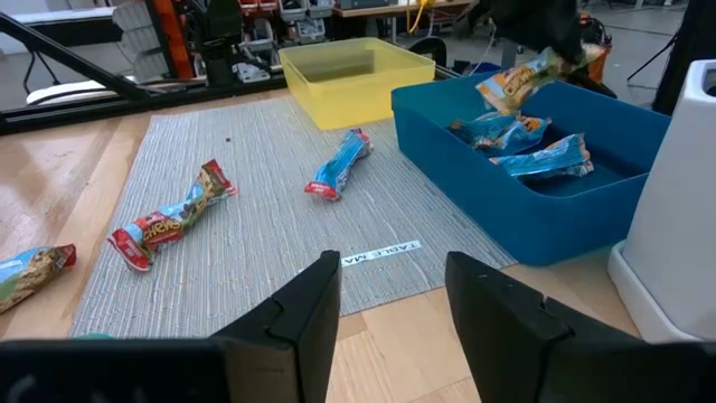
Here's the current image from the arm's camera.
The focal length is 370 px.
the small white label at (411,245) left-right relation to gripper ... right
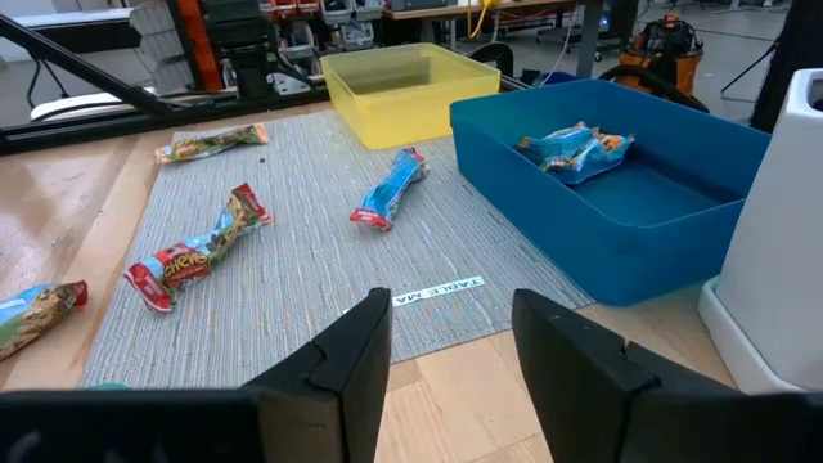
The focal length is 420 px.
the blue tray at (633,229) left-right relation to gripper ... right
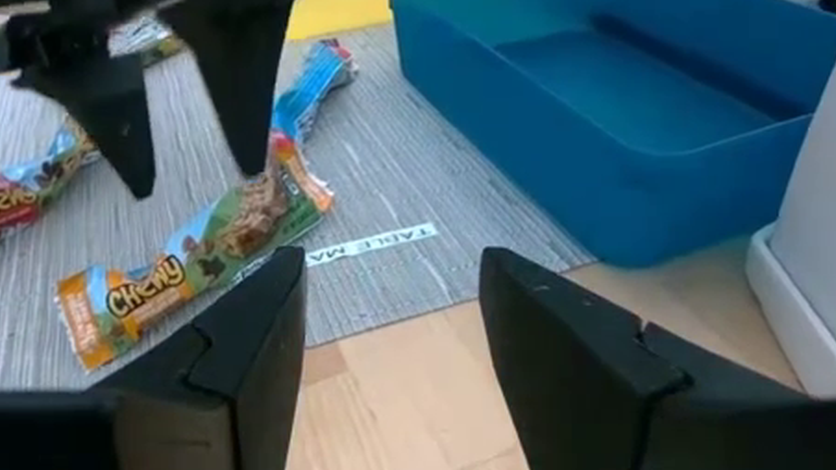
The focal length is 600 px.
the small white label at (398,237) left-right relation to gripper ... right
